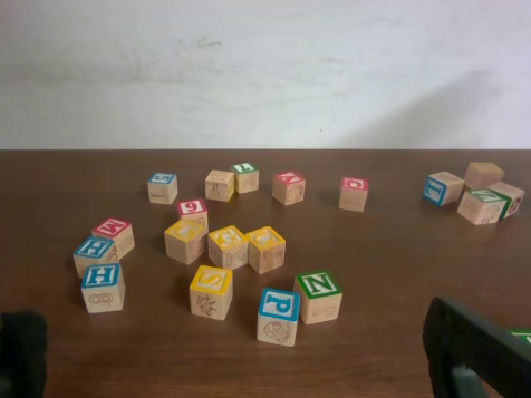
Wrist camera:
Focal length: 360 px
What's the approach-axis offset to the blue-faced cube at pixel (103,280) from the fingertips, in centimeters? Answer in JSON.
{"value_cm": 17.4}

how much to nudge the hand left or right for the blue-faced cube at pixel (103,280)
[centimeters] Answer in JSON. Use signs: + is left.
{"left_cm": 10.2}

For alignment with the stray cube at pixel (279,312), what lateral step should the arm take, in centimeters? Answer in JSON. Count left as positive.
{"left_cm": -4.3}

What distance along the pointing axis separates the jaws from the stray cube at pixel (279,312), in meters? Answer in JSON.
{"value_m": 0.139}

